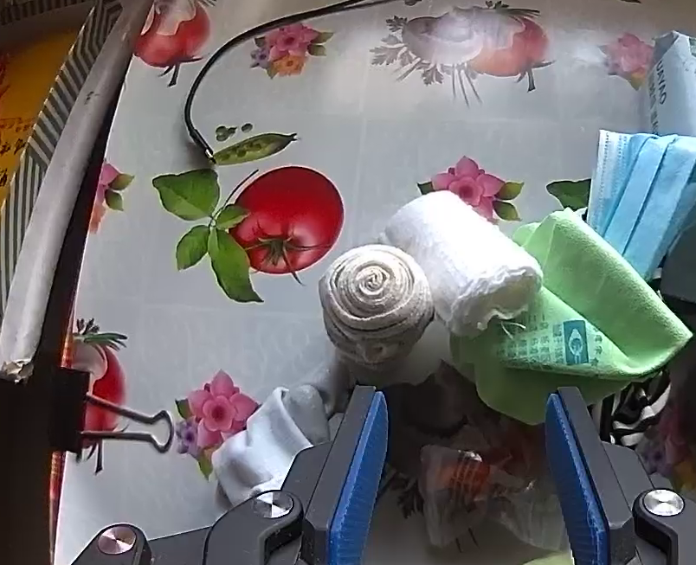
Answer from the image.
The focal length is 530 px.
For pixel (467, 227) and pixel (589, 526), which is farther from the camera?
Pixel (467, 227)
Can you tell me whether pixel (486, 364) or pixel (621, 18) is closer to the camera?
Pixel (486, 364)
How far away from the viewer does pixel (122, 555) sit?
7.2 centimeters
Which one's nearer, pixel (177, 153) or pixel (651, 304)?
Pixel (651, 304)
